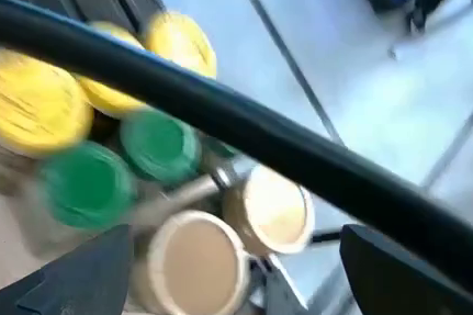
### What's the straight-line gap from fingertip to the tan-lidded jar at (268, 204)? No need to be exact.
About 12 cm.

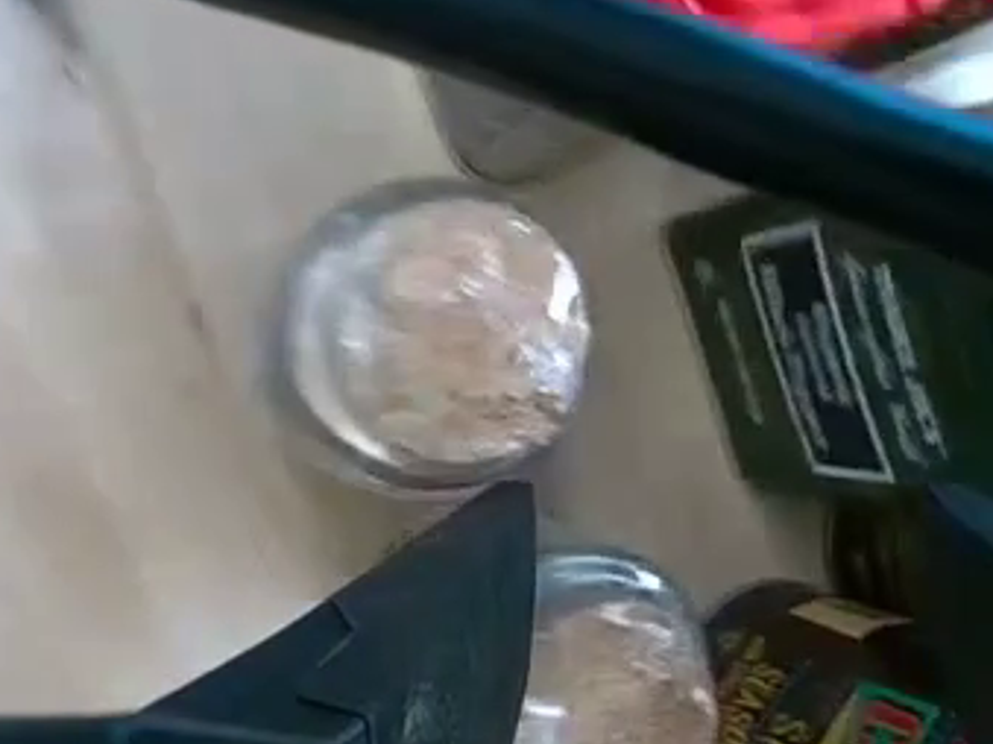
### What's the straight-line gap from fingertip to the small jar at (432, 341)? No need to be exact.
About 7 cm.

